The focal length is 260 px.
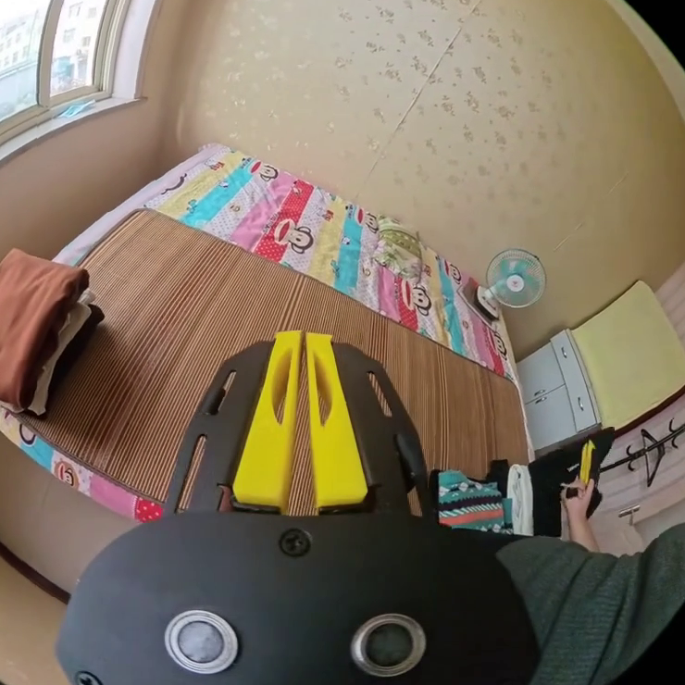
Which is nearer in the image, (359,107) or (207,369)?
(207,369)

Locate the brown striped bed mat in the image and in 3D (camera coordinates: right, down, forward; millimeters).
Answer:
(230, 321), at (-412, -77, 898)

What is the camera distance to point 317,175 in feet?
5.688

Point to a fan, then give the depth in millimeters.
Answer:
(516,280), 1709 millimeters

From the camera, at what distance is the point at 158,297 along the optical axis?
819mm

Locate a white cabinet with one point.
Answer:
(558, 391)

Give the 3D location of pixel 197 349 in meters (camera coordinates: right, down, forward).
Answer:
(-0.482, 0.024, 0.784)

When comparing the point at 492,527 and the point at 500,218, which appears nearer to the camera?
the point at 492,527

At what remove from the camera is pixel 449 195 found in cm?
171.9

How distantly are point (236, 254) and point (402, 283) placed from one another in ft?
3.189

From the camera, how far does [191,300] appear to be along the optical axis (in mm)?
871

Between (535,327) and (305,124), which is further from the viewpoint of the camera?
(535,327)

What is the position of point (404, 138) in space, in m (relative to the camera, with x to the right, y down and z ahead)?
(0.474, -1.388, 1.457)

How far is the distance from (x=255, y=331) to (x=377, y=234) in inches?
48.76

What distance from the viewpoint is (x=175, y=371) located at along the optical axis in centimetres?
71.5

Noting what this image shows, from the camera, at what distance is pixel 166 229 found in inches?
39.17

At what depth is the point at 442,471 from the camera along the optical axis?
3.136 ft

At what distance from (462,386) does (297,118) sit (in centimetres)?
202.6

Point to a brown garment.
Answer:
[21,325]

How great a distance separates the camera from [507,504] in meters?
0.888

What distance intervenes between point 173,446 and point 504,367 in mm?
1992
